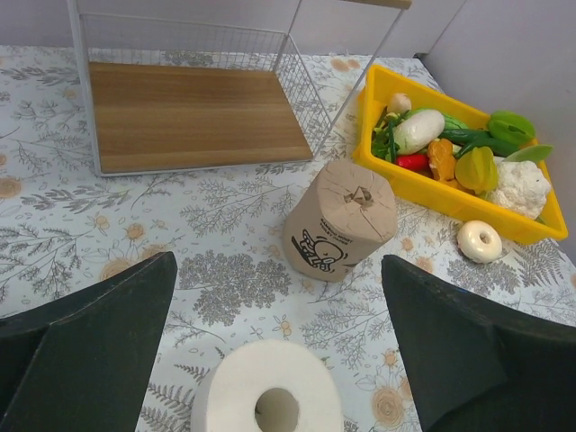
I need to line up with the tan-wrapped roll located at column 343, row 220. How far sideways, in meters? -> 0.064 right
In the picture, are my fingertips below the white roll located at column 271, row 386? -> no
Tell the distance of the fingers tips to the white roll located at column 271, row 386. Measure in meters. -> 0.161
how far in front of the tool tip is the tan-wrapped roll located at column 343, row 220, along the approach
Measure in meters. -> 0.150
